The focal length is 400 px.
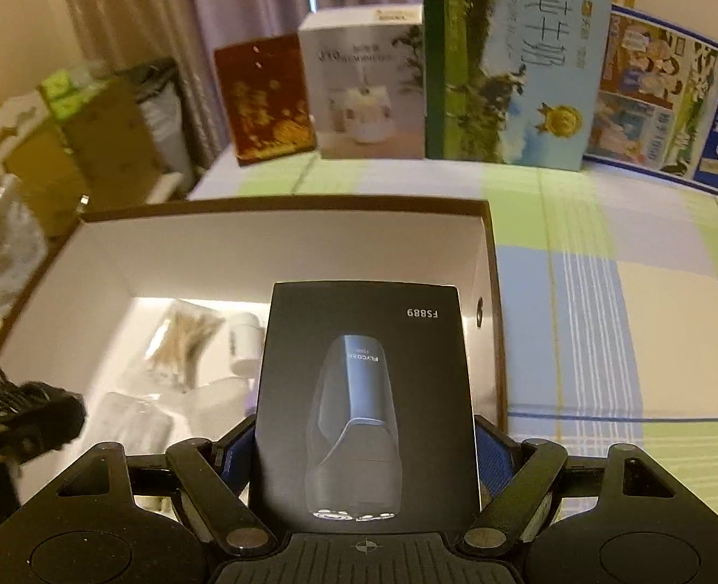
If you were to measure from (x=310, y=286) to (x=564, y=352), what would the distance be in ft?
0.79

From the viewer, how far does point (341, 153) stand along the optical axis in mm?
497

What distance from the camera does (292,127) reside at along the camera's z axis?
490 mm

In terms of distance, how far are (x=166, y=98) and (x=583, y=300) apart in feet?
4.54

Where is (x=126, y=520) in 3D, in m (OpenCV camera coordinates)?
(-0.040, 0.038, 0.052)

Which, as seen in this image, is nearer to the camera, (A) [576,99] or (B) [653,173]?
(A) [576,99]

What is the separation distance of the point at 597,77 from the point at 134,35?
1.65m

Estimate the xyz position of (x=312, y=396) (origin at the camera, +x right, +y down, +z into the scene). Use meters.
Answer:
(-0.015, 0.033, 0.124)

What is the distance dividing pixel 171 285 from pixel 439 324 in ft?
0.97

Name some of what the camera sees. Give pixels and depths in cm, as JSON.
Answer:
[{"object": "storage box", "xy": [280, 206], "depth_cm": 26.8}, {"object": "checked cloth", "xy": [637, 301], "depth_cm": 31.8}, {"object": "black shaver box", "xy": [367, 399], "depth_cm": 12.3}]

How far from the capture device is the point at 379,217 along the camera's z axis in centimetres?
26.0

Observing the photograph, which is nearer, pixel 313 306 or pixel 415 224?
pixel 313 306

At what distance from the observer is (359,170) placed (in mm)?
484

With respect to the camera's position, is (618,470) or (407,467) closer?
(618,470)

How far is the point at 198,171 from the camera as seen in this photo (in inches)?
61.12

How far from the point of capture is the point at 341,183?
46.9 centimetres

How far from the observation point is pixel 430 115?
437mm

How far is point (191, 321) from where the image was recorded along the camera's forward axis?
32.3 cm
